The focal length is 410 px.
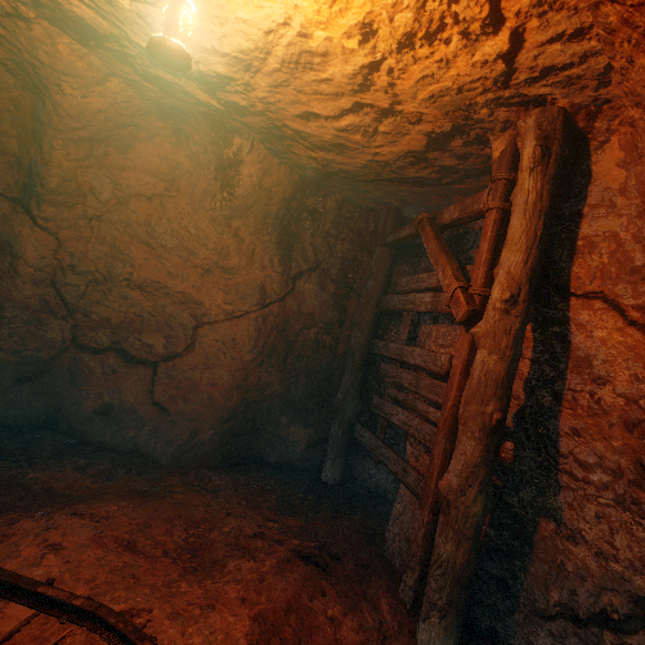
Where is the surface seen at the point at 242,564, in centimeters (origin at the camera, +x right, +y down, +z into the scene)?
(-70, 216, 370)

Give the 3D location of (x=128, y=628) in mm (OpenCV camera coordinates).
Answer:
(-1234, 1965, 2707)

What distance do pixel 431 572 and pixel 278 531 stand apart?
5.95 ft

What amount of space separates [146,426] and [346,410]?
2966 millimetres

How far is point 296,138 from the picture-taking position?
203 inches

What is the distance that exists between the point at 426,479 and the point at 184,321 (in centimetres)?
412

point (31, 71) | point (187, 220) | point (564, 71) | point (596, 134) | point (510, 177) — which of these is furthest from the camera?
point (187, 220)

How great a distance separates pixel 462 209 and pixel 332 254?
9.50ft

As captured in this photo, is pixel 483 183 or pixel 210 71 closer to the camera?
pixel 210 71

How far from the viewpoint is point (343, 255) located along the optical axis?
6.98 metres

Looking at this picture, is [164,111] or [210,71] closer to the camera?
[210,71]

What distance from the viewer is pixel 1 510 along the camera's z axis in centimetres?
417

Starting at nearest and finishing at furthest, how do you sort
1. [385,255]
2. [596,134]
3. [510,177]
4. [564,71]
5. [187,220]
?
[564,71]
[596,134]
[510,177]
[187,220]
[385,255]

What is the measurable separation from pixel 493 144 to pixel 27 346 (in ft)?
21.3

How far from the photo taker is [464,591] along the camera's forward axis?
10.5 feet

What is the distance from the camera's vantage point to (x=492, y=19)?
262 centimetres

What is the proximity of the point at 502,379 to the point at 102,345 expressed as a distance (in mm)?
5489

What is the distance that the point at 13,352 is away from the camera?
5994mm

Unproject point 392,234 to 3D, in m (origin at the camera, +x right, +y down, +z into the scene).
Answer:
(1.08, -1.34, 6.27)

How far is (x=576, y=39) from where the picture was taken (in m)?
2.64

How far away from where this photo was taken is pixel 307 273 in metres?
6.82

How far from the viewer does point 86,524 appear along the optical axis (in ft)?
12.5
